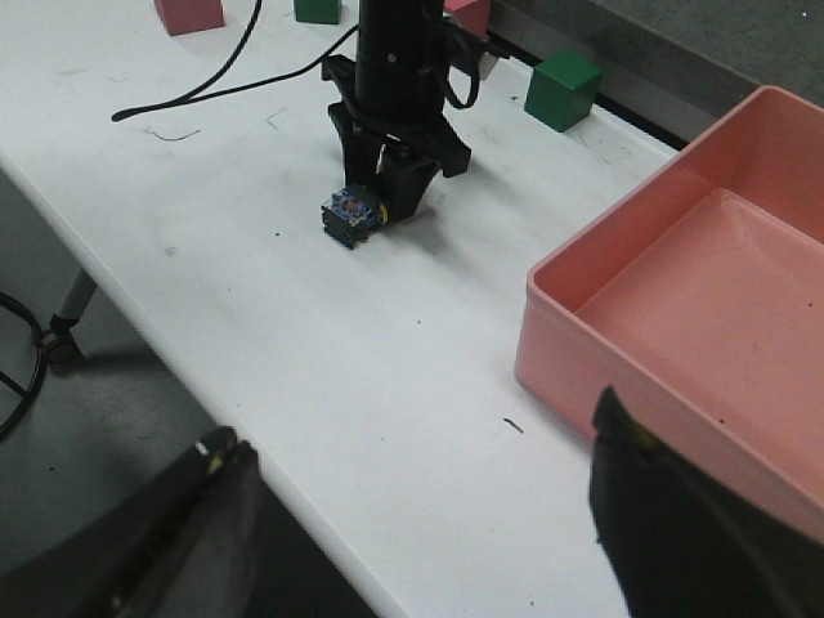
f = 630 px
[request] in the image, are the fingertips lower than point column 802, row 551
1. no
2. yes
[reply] 1. no
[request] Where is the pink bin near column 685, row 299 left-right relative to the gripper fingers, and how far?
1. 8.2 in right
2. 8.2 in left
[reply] 1. 8.2 in right
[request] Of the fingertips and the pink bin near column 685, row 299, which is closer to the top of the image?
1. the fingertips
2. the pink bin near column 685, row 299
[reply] 2. the pink bin near column 685, row 299
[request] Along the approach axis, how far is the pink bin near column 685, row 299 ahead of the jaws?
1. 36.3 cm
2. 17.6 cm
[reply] 1. 36.3 cm
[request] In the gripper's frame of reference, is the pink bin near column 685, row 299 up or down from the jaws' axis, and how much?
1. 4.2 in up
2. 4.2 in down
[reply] 2. 4.2 in down
